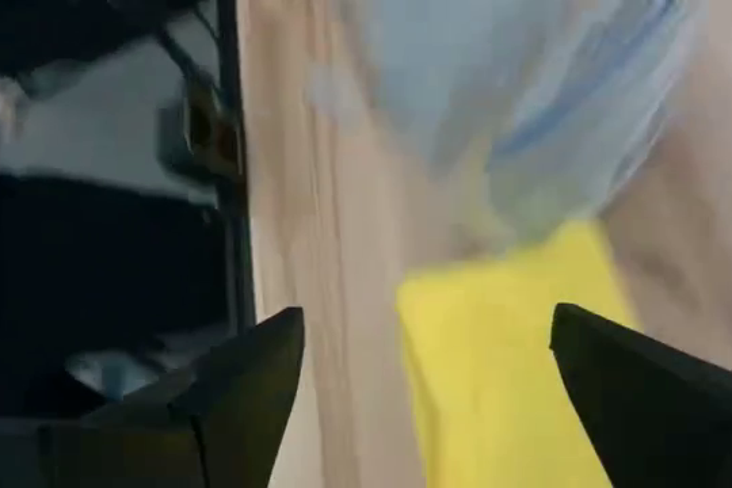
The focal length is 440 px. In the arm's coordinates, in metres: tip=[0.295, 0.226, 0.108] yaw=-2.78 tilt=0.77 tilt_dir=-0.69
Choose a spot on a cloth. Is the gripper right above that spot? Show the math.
Cloth: at (506, 354)
Going straight down, the gripper lands at: (510, 346)
Gap right in the picture ~ -0.002 m
Gap up in the picture ~ -0.003 m
Picture right, in the arm's axes = (cos(yaw), sin(yaw)) = (cos(-2.78), sin(-2.78)) = (-0.935, -0.354)
Picture up, in the arm's axes = (-sin(yaw), cos(yaw)) = (0.354, -0.935)
Move = gap right * picture right + gap up * picture up = -0.002 * (-0.935, -0.354) + (-0.003) * (0.354, -0.935) = (0.001, 0.004) m
Target = tip + move = (0.295, 0.226) + (0.001, 0.004) = (0.296, 0.230) m
Distance to move = sqrt(0.001**2 + 0.004**2) = 0.004 m
Lined up (within 0.02 m)? 0.004 < 0.02, so yes
